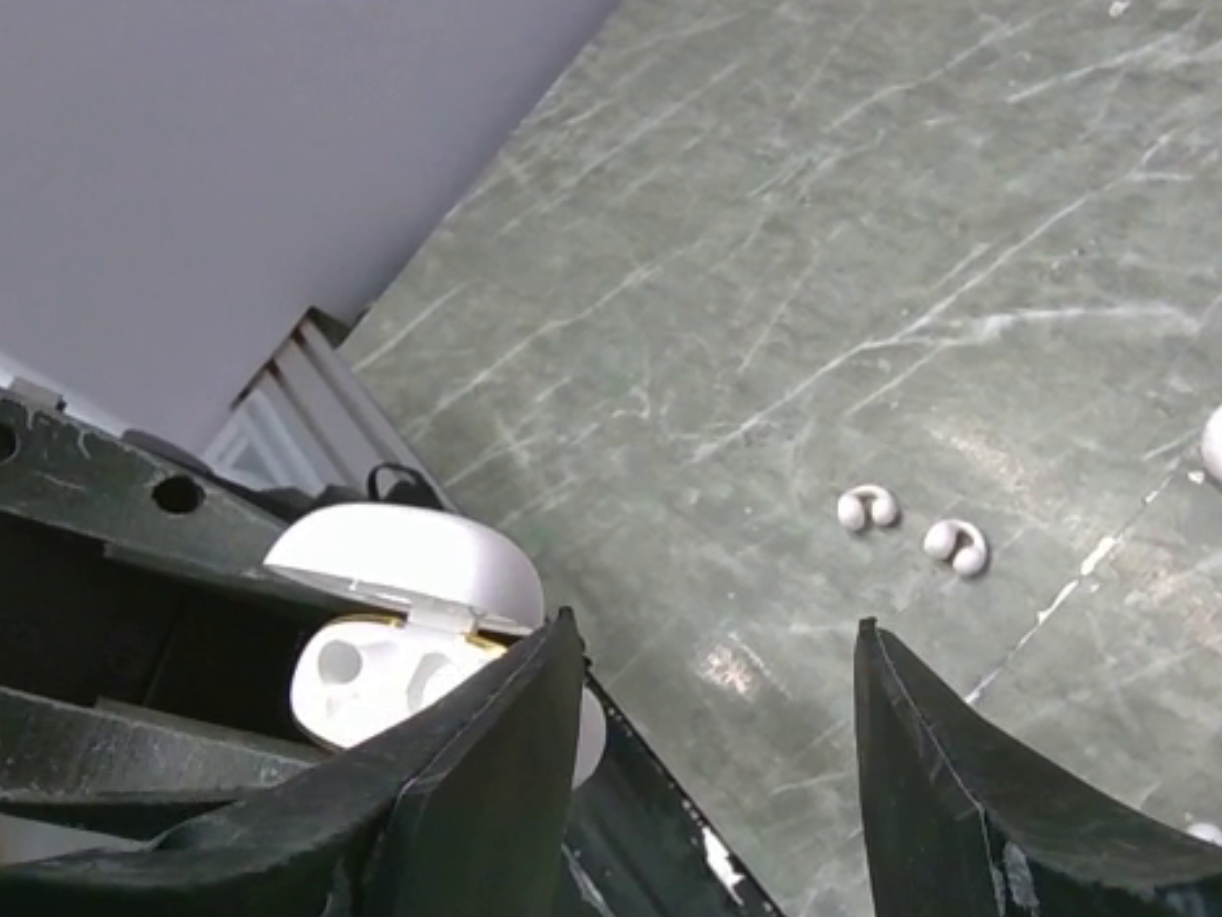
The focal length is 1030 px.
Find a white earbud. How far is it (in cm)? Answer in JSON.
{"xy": [956, 542], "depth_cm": 45.9}
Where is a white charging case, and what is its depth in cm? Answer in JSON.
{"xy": [453, 581], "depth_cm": 14.7}
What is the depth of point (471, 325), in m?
0.665
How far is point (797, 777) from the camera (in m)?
0.461
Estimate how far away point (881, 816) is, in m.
0.116
